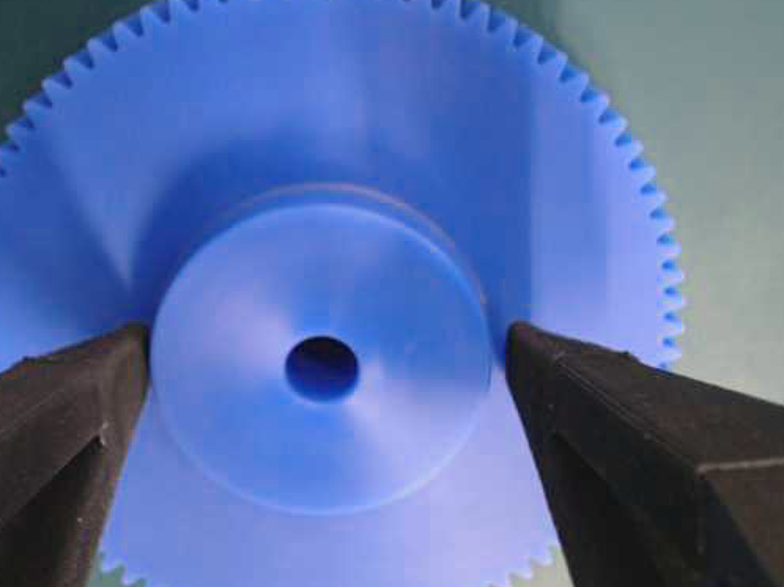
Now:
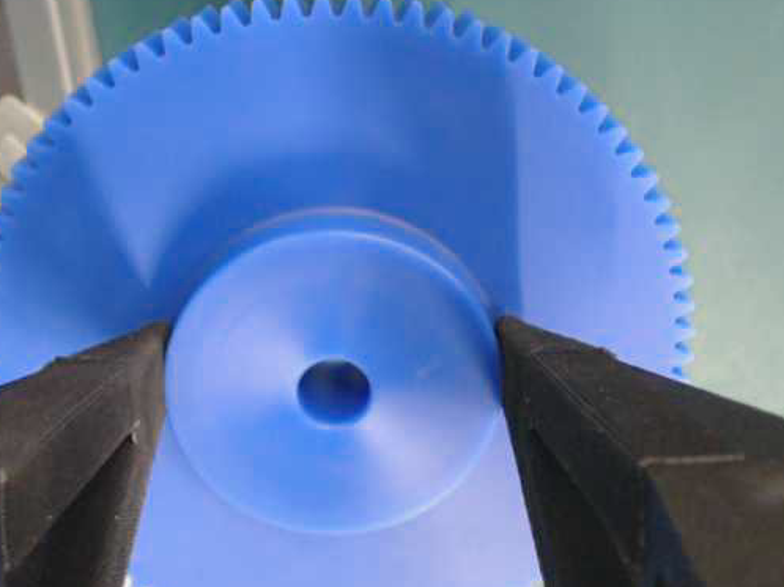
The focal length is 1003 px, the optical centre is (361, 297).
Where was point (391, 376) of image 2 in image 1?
moved
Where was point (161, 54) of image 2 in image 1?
moved
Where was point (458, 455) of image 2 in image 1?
moved
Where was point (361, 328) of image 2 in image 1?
moved
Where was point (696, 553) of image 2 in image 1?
on the gripper
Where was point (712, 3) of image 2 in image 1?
[707, 56]
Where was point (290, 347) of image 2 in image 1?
moved
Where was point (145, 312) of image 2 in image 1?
moved
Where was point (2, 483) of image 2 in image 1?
on the gripper
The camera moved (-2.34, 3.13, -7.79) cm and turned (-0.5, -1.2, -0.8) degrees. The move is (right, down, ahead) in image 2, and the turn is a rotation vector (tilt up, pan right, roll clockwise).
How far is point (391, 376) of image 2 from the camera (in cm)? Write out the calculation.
Same point in image 1: it moved, so can't triangulate
Depth by eye ≈ 15.2 cm
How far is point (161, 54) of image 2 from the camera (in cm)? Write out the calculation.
Same point in image 1: it moved, so can't triangulate
Depth by eye ≈ 15.4 cm
